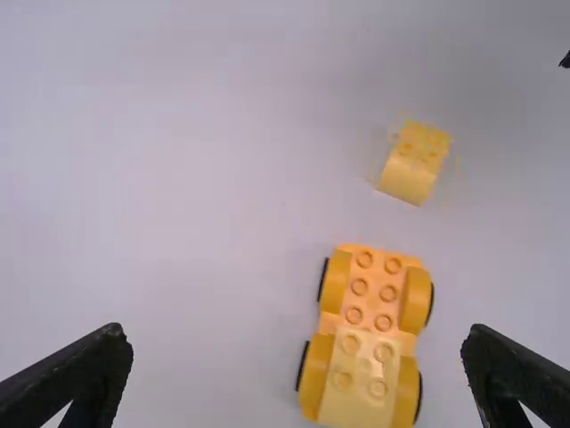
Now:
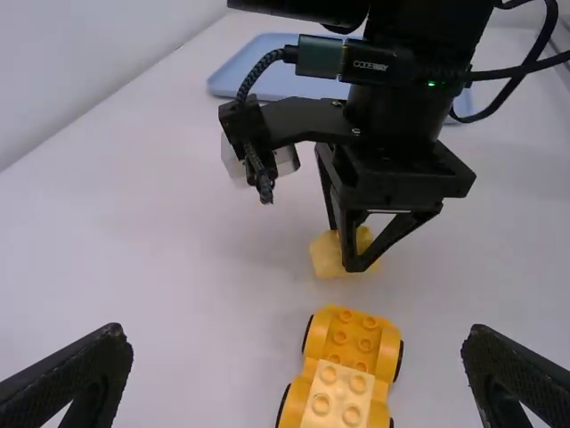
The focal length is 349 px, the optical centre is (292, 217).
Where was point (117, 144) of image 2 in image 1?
[53, 30]
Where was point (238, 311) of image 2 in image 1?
[240, 252]
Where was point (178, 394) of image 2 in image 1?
[189, 351]
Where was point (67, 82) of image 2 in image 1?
out of view
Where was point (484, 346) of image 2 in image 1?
on the gripper
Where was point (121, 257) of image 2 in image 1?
[96, 195]
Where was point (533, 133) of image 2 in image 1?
out of view
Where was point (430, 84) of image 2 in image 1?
moved
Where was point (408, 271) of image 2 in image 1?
[438, 184]
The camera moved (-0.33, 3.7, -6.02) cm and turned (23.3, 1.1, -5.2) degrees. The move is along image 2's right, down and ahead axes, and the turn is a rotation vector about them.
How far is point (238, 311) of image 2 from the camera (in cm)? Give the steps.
Same point in image 1: (240, 252)
Lens distortion: small
Without the rotation = (240, 252) rotated by (-23.3, -1.1, 5.2) degrees = (215, 405)
Parallax in y = 405 - 311 = 94 px
Pixels from centre = 405 - 217 = 188 px
Depth = (focal length * move down - pixels from centre * move ahead) / parallax = (349 * 3.7 - 188 * (-6.02)) / 94 = (1291.3 - (-1131.76)) / 94 = 2423.06 / 94 = 25.8 cm
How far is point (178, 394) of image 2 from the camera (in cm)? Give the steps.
Same point in image 1: (189, 351)
Lens distortion: small
Without the rotation = (189, 351) rotated by (-23.3, -1.1, 5.2) degrees = (127, 544)
Parallax in y = 544 - 394 = 150 px
Pixels from centre = 544 - 217 = 327 px
Depth = (focal length * move down - pixels from centre * move ahead) / parallax = (349 * 3.7 - 327 * (-6.02)) / 150 = (1291.3 - (-1968.54)) / 150 = 3259.84 / 150 = 21.7 cm
